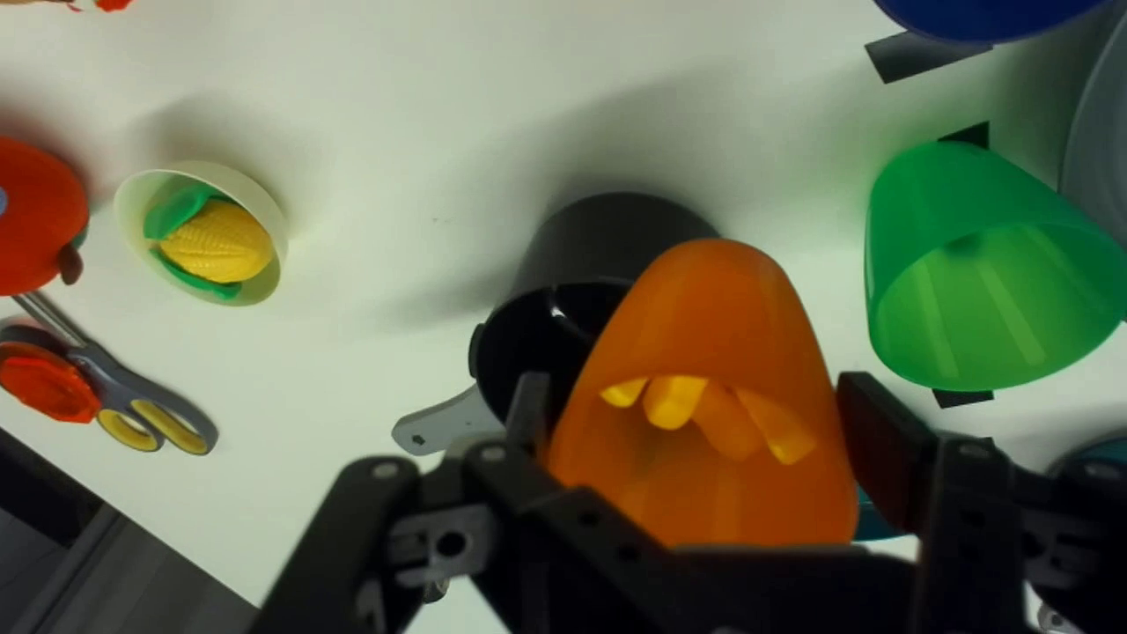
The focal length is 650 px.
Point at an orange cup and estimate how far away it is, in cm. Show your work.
Position in the image: (714, 307)
Opposite edges: (572, 393), (832, 391)
Apparent span = sqrt((832 - 572)^2 + (393 - 391)^2) = 260 px
True span: about 6.1 cm
Depth = focal length * true span / apparent span = 650 * 6.1 / 260 = 15.2 cm
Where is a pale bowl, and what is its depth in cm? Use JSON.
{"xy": [134, 210], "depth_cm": 31.4}
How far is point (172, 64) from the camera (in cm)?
29.5
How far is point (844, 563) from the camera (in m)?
0.093
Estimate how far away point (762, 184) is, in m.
0.290
